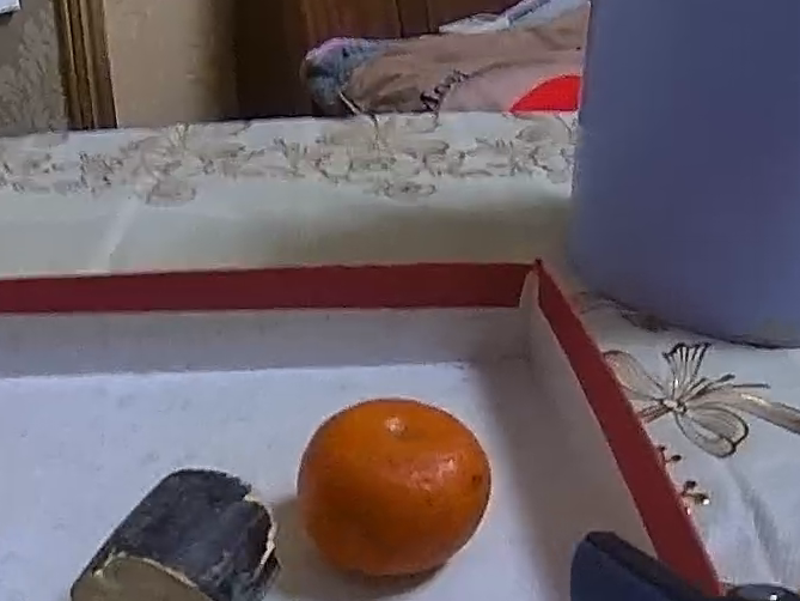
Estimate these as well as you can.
Prompt: in this photo, which way does the red-rimmed white tray at (x=19, y=412) have to slide to end up at the blue kettle: right or left?
Response: right

Prompt: Horizontally, relative to the orange at (x=392, y=478), is the blue kettle left or right in the picture?
Response: right

Prompt: Which vertical direction in the frame gets the orange at (x=392, y=478) over to the dark sugarcane stub?
Response: down

Prompt: hey, quick one: if someone slid the dark sugarcane stub over to the red-rimmed white tray at (x=19, y=412), would it be getting closer to the camera or farther from it?
Response: farther

Prompt: camera fixed. does the dark sugarcane stub move left or right to get centred horizontally?
Response: right

Prompt: which direction in depth does the dark sugarcane stub travel to get to the blue kettle: farther from the camera or closer to it?
Response: farther

Prompt: To bring the blue kettle over to the orange at (x=392, y=478), does the robot need to move it down or up in the image?
Response: down

